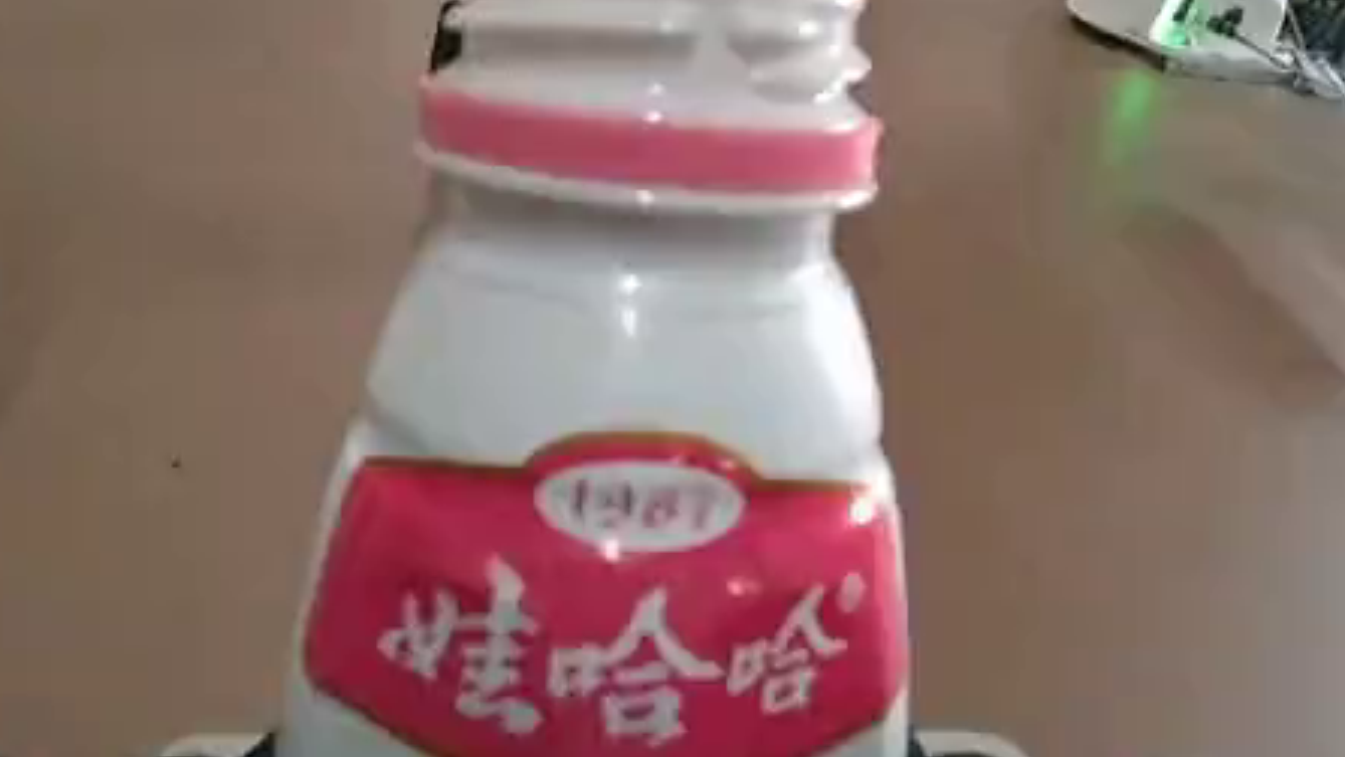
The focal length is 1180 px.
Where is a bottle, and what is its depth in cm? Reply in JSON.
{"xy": [595, 713], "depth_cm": 8.5}
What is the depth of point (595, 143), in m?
0.084
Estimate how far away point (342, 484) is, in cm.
9.3
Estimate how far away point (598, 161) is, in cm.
8.4
